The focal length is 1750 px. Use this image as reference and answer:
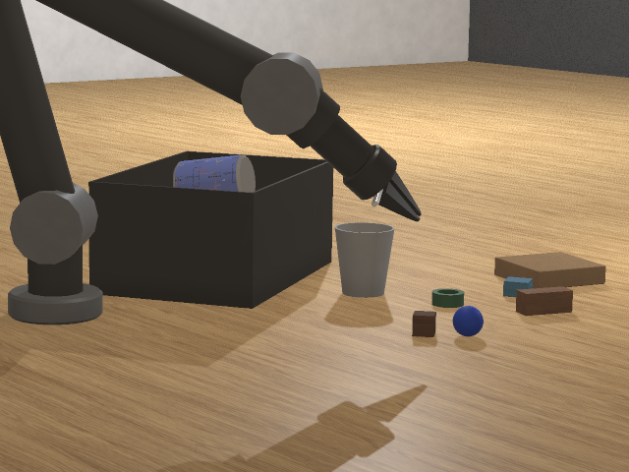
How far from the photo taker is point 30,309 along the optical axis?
241.3 centimetres

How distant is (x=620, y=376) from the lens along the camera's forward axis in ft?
7.208

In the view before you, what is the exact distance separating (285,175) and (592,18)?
387.7cm

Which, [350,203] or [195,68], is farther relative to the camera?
[350,203]

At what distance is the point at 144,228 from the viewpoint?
2.571 metres

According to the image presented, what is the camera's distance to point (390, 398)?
81.69 inches

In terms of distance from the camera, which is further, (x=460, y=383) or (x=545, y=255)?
(x=545, y=255)

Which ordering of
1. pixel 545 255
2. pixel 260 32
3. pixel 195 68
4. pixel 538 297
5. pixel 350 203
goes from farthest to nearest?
pixel 260 32, pixel 350 203, pixel 545 255, pixel 538 297, pixel 195 68

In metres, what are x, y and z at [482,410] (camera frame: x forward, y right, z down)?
(2.032, 0.195, 0.203)

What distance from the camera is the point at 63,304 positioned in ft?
7.908

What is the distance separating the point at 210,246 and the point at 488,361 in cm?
49.3

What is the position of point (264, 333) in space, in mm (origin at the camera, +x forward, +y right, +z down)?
(2387, -68, 134)

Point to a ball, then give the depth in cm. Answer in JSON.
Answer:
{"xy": [468, 321], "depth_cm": 236.9}

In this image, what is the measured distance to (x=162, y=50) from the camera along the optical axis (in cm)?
232.7

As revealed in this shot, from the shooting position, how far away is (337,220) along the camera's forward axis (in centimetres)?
328.8

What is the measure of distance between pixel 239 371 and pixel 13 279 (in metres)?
0.649

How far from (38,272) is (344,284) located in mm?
475

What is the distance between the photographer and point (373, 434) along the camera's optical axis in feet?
6.337
